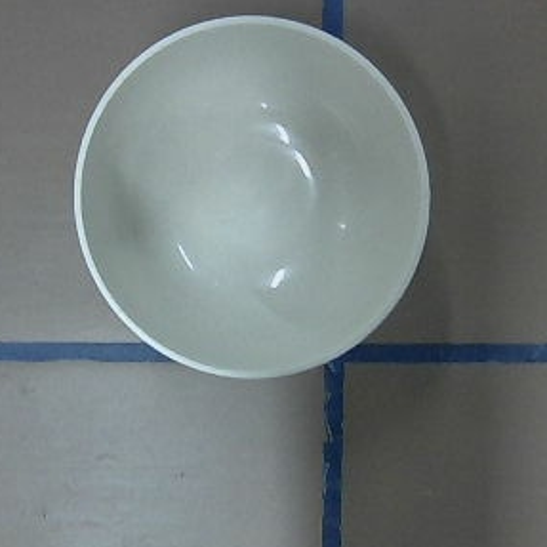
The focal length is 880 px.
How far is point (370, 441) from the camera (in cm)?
46.1
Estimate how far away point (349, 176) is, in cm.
42.6
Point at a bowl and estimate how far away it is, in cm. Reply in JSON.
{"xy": [254, 187], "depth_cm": 44.3}
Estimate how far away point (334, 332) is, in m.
0.398
